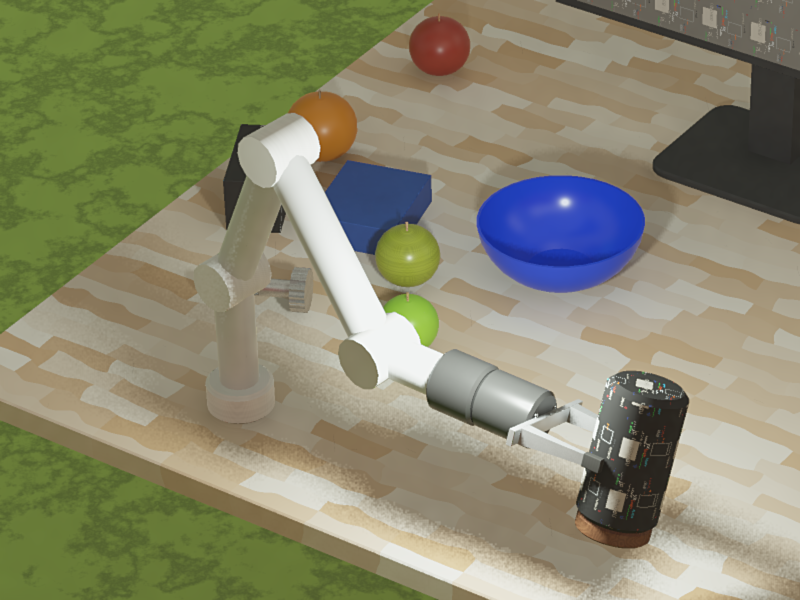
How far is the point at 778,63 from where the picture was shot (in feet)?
11.46

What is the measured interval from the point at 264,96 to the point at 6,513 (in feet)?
3.64

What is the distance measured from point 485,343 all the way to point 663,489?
1.735 ft

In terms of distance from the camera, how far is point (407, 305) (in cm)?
327.5

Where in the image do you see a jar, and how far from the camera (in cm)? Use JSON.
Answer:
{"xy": [631, 458], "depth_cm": 279.3}

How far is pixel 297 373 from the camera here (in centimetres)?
328.1

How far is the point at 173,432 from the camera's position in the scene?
126.10 inches

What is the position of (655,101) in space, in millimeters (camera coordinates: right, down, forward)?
(299, -232, 3706)

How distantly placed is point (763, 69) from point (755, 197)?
0.470 feet

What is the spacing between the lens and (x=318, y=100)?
3582 millimetres

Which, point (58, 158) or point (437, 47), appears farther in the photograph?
point (58, 158)

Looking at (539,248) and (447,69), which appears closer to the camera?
(539,248)

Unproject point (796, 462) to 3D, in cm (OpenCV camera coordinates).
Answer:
(39.3, 16.1, 313.5)

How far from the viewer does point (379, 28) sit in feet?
17.34

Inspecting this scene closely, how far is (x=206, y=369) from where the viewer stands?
329.1 cm

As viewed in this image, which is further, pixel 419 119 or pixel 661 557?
pixel 419 119

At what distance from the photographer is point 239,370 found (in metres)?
3.19

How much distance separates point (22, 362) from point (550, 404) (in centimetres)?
68.6
